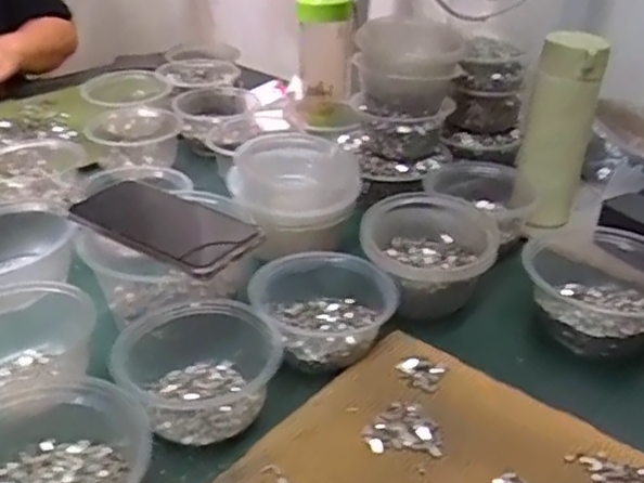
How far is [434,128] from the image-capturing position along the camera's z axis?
72.1 centimetres

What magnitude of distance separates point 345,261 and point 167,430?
201 millimetres

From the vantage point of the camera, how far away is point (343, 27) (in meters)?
0.922

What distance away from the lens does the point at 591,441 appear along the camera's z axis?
46.6 cm

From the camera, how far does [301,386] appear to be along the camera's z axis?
533 millimetres

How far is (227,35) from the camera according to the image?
4.263 feet

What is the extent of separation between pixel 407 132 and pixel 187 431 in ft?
1.276

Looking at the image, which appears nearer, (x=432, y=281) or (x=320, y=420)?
(x=320, y=420)

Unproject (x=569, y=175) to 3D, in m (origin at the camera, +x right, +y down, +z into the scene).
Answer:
(0.262, -0.069, 0.726)

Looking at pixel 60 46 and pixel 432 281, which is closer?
pixel 432 281

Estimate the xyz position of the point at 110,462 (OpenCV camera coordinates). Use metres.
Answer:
(-0.136, 0.142, 0.440)

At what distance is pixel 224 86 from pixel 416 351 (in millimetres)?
556

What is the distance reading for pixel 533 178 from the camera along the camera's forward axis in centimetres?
73.2

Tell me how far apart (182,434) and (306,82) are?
25.50 inches

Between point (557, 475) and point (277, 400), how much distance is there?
8.08 inches

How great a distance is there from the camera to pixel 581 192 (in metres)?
0.793

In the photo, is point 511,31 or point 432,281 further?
point 511,31

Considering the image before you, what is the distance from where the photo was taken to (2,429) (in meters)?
0.470

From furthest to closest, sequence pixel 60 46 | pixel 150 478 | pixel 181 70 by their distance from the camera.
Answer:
pixel 60 46, pixel 181 70, pixel 150 478

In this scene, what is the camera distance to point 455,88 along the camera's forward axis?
773mm

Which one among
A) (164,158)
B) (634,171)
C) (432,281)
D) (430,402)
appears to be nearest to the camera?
(430,402)

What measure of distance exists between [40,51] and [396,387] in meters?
0.887

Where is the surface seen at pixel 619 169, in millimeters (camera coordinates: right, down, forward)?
(346, -84, 798)
